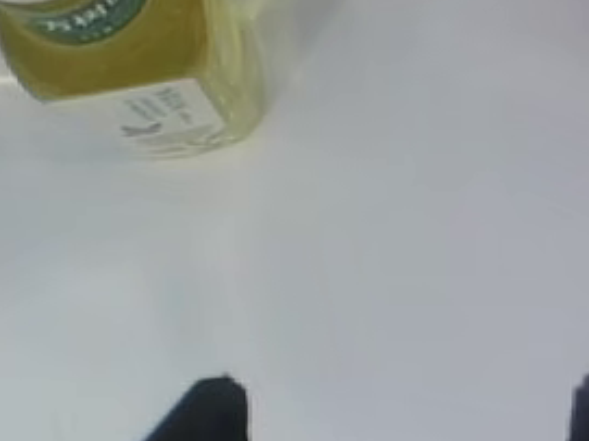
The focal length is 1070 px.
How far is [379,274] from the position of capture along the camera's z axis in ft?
1.406

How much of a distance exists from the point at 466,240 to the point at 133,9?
7.44 inches

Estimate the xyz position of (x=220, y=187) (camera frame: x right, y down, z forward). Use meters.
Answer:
(-0.030, -0.013, 0.438)

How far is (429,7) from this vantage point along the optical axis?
0.435 meters

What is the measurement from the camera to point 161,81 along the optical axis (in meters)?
0.314

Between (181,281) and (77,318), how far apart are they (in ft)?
0.143

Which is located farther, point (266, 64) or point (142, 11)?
point (266, 64)

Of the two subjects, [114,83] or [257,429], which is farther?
[257,429]

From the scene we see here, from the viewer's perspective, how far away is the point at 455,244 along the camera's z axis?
1.398 feet

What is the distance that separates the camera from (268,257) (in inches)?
17.09

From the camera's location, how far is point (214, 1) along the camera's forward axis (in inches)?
12.82

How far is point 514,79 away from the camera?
0.429 meters

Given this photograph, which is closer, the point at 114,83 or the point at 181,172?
the point at 114,83

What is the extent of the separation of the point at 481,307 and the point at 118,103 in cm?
17.4

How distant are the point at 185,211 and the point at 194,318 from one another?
0.043 meters

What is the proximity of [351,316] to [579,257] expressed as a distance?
0.094m

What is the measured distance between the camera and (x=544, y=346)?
41.9 centimetres

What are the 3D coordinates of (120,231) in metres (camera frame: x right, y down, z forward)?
(-0.070, 0.004, 0.441)

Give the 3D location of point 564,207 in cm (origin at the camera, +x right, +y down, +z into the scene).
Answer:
(10.8, -0.5, 42.3)

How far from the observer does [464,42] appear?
43.2 cm

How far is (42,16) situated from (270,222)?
0.596 ft
